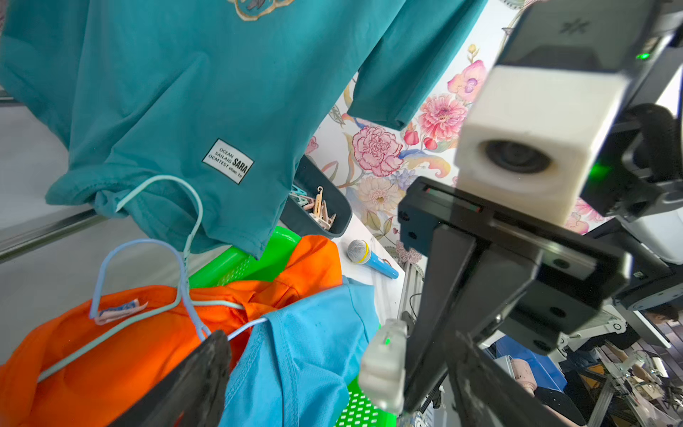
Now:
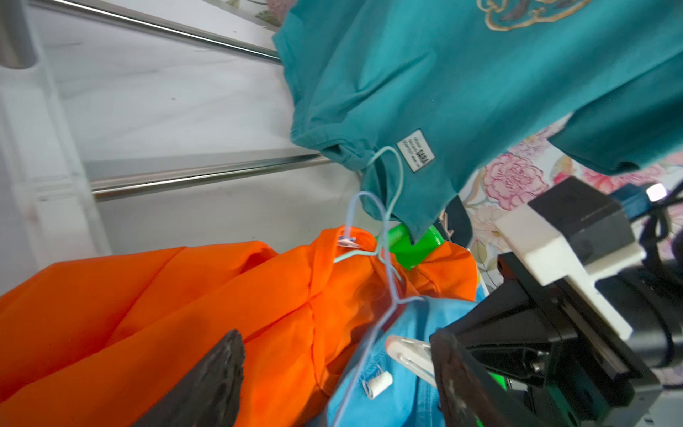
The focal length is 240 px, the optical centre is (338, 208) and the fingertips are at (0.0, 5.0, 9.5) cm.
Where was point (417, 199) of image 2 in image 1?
[246, 212]
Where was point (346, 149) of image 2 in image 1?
[101, 196]
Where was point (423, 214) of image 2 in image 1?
[257, 225]
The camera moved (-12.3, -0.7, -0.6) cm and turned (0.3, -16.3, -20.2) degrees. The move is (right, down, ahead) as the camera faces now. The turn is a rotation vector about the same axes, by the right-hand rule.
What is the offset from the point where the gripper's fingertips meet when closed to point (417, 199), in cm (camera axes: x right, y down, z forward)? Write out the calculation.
In image 1: (246, 212)
Lens distortion: small
Corrected for the turn = (246, 212) rotated by (-0.3, 16.3, 20.2) degrees = (321, 194)
Disparity in x = 321 − 417 = -96 px
Pixels from centre = 321 − 338 = -17 px
Depth = (focal length × move right − pixels from centre × move ahead) ÷ disparity = (240 × (-12.3) − (-17) × (-0.6)) ÷ (-96) = (-2952 − 10.2) ÷ (-96) = -2962.2 ÷ (-96) = 30.9 cm
Right of the camera = (x − centre x) × depth ÷ focal length = (417 − 338) × 30.9 ÷ 240 = 10.2 cm
Down from the camera = (y − centre y) × depth ÷ focal length = (199 − 208) × 30.9 ÷ 240 = -1.2 cm
From the fingertips = (right, down, depth) − fingertips = (10.2, -1.2, 30.9) − (0.0, 5.0, 9.5) = (10.2, -6.2, 21.4) cm
Between the fingers? no
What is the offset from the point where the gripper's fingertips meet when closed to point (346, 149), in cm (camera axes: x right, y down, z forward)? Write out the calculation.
In image 1: (101, 196)
Lens distortion: small
Corrected for the turn = (101, 196) rotated by (-0.3, 16.3, 20.2) degrees = (222, 144)
Disparity in x = 222 − 346 = -124 px
Pixels from centre = 222 − 338 = -116 px
Depth = (focal length × move right − pixels from centre × move ahead) ÷ disparity = (240 × (-12.3) − (-116) × (-0.6)) ÷ (-124) = (-2952 − 69.6) ÷ (-124) = -3021.6 ÷ (-124) = 24.4 cm
Right of the camera ≈ 0.8 cm
Down from the camera ≈ -5.6 cm
From the fingertips = (right, down, depth) − fingertips = (0.8, -5.6, 24.4) − (0.0, 5.0, 9.5) = (0.8, -10.6, 14.9) cm
Between the fingers? no
